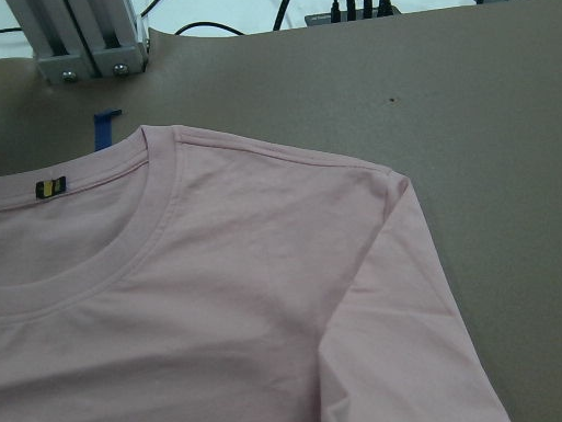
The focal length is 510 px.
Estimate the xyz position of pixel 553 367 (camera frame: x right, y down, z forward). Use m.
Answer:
(0.132, 0.076, 0.246)

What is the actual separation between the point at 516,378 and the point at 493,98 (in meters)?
0.179

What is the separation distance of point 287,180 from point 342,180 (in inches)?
1.26

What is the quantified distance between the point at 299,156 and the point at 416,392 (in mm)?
146

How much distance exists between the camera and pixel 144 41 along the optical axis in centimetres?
32.6

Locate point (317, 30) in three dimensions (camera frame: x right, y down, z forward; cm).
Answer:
(2.6, -13.0, 36.1)

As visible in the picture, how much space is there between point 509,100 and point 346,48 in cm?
11.4

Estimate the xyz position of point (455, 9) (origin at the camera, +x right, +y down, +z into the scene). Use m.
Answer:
(0.130, -0.150, 0.371)

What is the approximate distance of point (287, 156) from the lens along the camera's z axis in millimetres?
306

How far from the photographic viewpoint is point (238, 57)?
34.8 cm

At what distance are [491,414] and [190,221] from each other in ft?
0.587

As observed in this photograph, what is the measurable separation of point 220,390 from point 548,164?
22.9 cm

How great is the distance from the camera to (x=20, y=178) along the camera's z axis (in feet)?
0.986

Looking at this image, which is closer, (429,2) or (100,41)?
(100,41)

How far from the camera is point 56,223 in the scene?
0.938ft

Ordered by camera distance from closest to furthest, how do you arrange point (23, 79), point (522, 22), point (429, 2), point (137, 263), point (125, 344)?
point (125, 344), point (137, 263), point (23, 79), point (522, 22), point (429, 2)

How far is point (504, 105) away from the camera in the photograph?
0.326 meters

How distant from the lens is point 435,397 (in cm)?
23.8

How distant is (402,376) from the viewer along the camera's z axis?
0.792 feet

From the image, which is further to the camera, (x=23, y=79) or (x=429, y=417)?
(x=23, y=79)

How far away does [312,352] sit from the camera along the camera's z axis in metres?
0.250

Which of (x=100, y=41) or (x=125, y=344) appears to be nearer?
(x=125, y=344)

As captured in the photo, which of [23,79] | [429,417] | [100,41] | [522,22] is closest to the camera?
[429,417]
